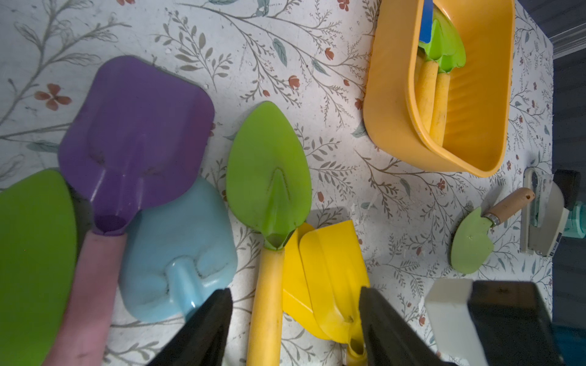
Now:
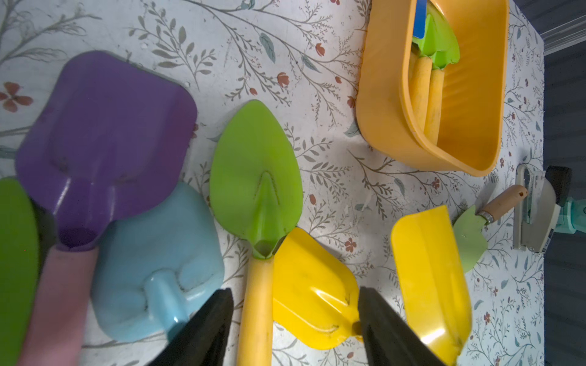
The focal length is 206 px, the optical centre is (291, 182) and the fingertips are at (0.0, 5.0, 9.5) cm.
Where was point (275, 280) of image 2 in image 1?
[285, 271]
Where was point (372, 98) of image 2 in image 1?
[378, 100]
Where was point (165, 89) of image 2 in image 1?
[186, 90]
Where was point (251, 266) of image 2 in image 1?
[263, 256]
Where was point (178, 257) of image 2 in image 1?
[196, 246]
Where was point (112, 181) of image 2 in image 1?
[141, 173]
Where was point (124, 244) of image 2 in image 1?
[149, 231]
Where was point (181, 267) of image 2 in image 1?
[199, 255]
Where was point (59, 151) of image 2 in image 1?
[96, 146]
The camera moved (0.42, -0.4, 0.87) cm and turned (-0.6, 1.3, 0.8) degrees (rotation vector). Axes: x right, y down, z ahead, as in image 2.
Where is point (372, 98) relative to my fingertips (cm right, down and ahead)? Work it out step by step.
Same point in image 1: (378, 100)
Lens distortion: small
With the camera's turn undone = (378, 100) rotated by (0.6, -1.3, -0.8) degrees = (372, 97)
Shift in y = 97 - 98 = -1 px, too small to triangulate
Estimated depth ≈ 18.6 cm
Right of the camera ≈ 7.3 cm
Down from the camera ≈ -7.1 cm
From the fingertips = (right, down, depth) - fingertips = (7.3, -7.1, 18.6) - (0.0, 5.0, 9.5) = (7.3, -12.1, 9.1) cm
Between the fingers? no
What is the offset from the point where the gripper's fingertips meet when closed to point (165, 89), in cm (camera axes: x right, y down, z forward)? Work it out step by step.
Same point in image 1: (186, 90)
Lens distortion: small, but non-square pixels can throw off triangulation
Estimated depth ≈ 13.1 cm
Right of the camera ≈ -8.1 cm
Down from the camera ≈ -5.6 cm
From the fingertips = (right, down, depth) - fingertips = (-8.1, -5.6, 13.1) - (0.0, 5.0, 9.5) = (-8.1, -10.6, 3.6) cm
Between the fingers? no
